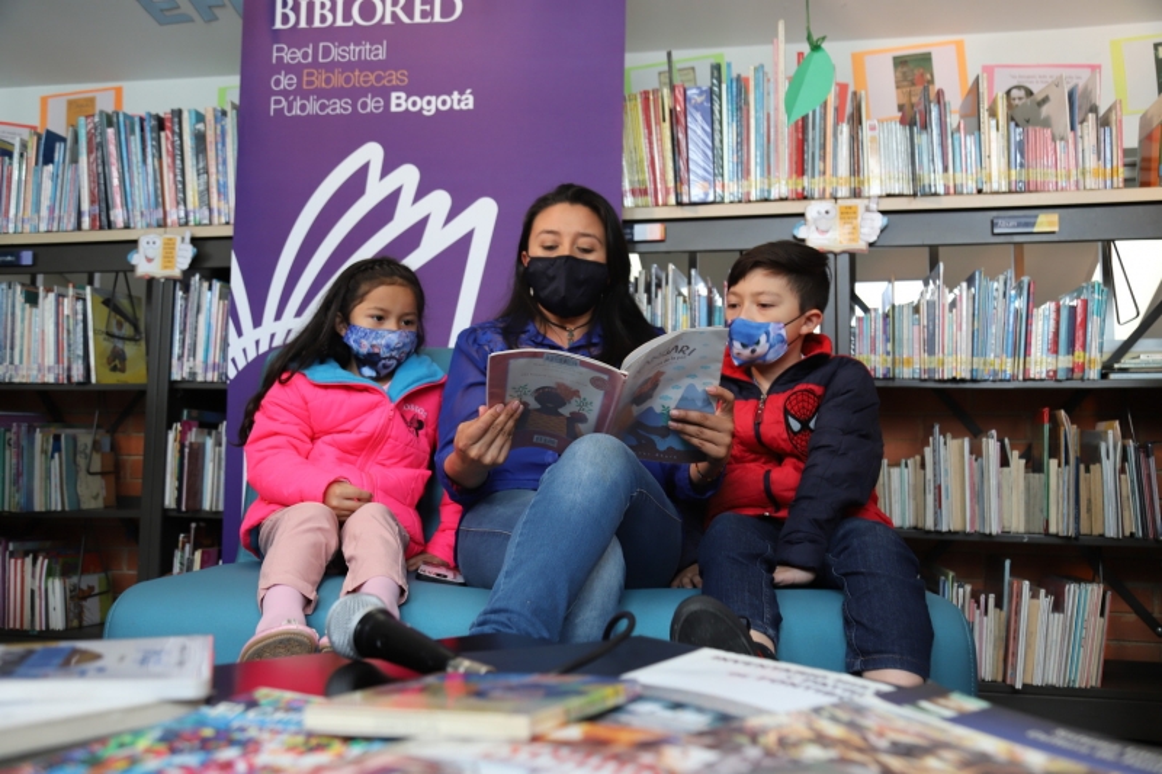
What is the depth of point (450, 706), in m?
0.42
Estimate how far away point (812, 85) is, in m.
2.13
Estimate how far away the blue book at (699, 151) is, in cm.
222.5
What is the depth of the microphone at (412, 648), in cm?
59.7
